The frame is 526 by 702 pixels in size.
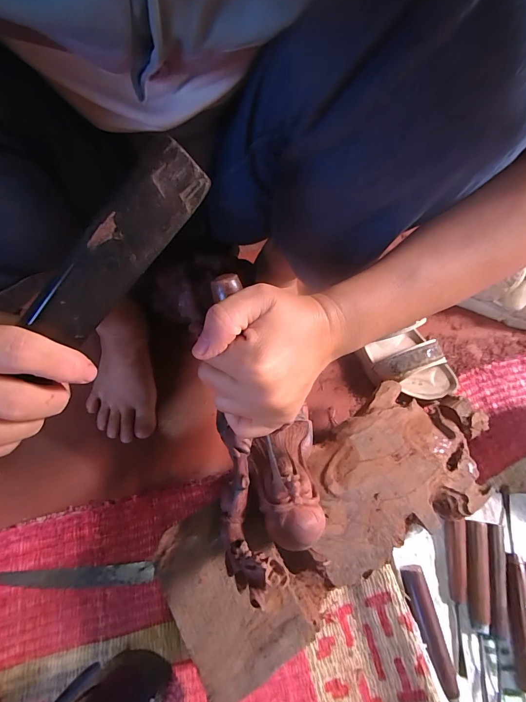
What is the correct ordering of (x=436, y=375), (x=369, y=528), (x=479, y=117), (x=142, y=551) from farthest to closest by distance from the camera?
1. (x=436, y=375)
2. (x=142, y=551)
3. (x=369, y=528)
4. (x=479, y=117)

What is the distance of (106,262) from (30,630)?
404 millimetres

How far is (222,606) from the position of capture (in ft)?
0.903

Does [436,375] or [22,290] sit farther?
[436,375]

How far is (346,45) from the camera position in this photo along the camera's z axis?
0.157 m

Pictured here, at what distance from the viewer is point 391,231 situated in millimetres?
245

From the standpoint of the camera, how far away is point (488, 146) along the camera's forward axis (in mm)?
176

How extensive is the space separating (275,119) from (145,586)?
44.3 cm

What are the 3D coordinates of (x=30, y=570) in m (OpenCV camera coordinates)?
(-0.258, 0.244, 0.347)

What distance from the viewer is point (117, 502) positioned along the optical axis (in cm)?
38.3

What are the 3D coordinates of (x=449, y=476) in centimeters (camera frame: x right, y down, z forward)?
(18.6, 12.9, 35.8)

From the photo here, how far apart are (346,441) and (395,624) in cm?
18.5

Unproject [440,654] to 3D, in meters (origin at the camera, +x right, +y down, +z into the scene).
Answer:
(0.169, 0.293, 0.335)

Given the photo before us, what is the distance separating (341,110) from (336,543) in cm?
32.5

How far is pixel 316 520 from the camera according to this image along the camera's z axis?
0.270m

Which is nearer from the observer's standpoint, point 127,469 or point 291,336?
point 291,336

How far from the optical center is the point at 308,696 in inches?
12.89

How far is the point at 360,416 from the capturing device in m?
0.389

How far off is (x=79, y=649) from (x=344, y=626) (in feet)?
0.892

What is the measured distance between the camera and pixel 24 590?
33.5 cm

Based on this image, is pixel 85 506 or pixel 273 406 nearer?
pixel 273 406

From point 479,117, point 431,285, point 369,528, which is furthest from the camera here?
point 369,528

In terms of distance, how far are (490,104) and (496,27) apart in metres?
0.027
